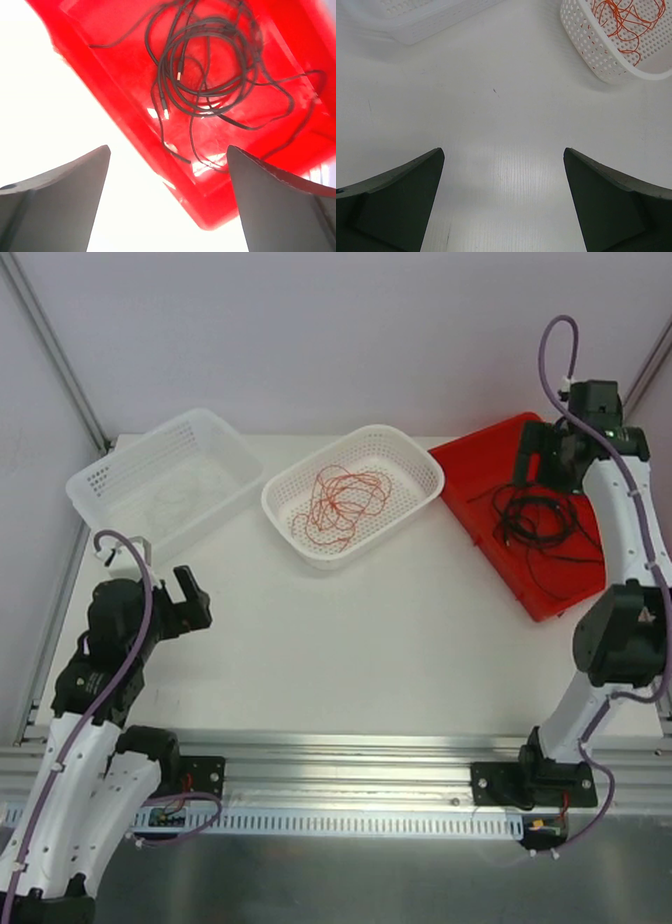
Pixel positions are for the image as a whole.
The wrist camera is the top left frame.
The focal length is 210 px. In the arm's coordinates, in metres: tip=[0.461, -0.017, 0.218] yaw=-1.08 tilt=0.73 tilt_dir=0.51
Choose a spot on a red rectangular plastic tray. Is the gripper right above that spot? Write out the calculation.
Red rectangular plastic tray: at (121, 68)
Spot straight below the gripper: (171, 120)
Gap right in the image: about -0.084 m
Gap up in the image: about 0.088 m
Image right, in the arm's axes = (cos(yaw), sin(yaw)) = (cos(-1.08), sin(-1.08)) = (0.471, -0.882)
Image up, in the arm's axes = (-sin(yaw), cos(yaw)) = (0.882, 0.471)
Move = gap right * image right + gap up * image up = -0.084 * (0.471, -0.882) + 0.088 * (0.882, 0.471) = (0.038, 0.116) m
Goal = tip + move = (0.461, -0.017) + (0.038, 0.116) = (0.499, 0.099) m
Distance to move = sqrt(0.038^2 + 0.116^2) = 0.122 m
Lined up (within 0.02 m)? 0.122 >= 0.02, so no
